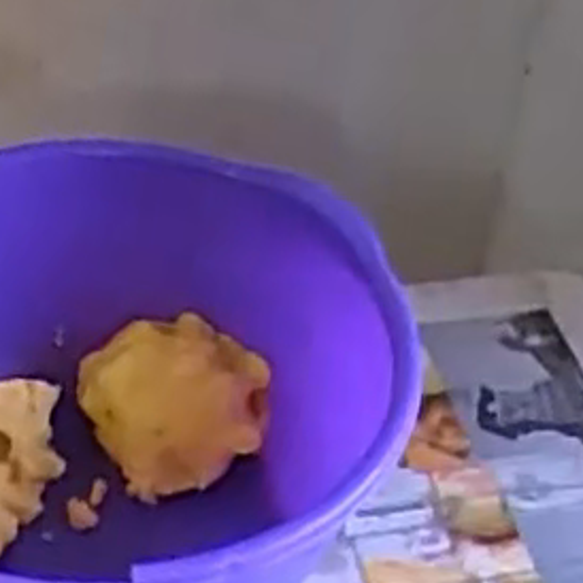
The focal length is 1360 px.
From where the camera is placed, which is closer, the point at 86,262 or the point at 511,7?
the point at 86,262

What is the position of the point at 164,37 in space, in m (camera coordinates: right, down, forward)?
(-0.106, -0.214, 1.129)

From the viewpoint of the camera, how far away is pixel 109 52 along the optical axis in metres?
1.148

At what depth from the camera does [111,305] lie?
0.926 metres

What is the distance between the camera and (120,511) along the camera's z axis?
0.839 metres

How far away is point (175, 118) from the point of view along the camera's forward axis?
3.919 feet

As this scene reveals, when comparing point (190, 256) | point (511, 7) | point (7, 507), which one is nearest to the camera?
point (7, 507)

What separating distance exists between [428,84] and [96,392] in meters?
0.841

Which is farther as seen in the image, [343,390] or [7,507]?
[343,390]

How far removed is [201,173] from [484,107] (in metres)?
0.800

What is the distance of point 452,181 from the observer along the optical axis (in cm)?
170.4

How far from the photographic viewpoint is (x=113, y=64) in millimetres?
1157

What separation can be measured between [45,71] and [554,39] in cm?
61.6

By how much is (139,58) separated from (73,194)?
303 millimetres

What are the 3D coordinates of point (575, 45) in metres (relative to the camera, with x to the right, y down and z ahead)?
(0.310, -0.270, 1.512)

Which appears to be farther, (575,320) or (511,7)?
(511,7)

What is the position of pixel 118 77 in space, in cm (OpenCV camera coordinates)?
(-15.0, -18.6, 116.6)

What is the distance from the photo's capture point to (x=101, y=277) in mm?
912

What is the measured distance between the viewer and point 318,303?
0.884 metres

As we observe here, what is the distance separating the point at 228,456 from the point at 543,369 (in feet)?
0.848

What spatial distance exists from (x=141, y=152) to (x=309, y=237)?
11.9cm

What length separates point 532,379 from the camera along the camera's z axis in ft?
3.178

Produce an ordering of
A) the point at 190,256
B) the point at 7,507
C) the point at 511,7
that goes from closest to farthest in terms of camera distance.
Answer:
1. the point at 7,507
2. the point at 190,256
3. the point at 511,7
